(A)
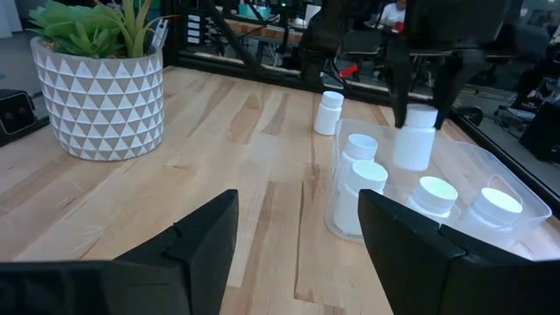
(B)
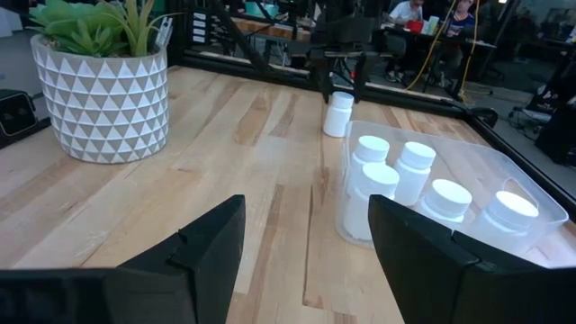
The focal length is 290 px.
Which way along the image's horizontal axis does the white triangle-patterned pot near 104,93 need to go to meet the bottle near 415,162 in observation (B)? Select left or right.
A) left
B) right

B) right

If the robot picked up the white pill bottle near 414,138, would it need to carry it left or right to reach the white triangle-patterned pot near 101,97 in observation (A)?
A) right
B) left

B) left

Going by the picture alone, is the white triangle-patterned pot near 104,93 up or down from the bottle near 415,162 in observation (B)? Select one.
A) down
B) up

B) up

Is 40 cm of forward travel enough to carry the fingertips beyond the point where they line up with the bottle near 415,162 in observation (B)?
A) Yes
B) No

A) Yes

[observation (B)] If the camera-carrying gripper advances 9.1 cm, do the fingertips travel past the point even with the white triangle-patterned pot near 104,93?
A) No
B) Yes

A) No

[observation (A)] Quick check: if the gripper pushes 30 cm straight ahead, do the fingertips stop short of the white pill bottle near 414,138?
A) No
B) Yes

A) No

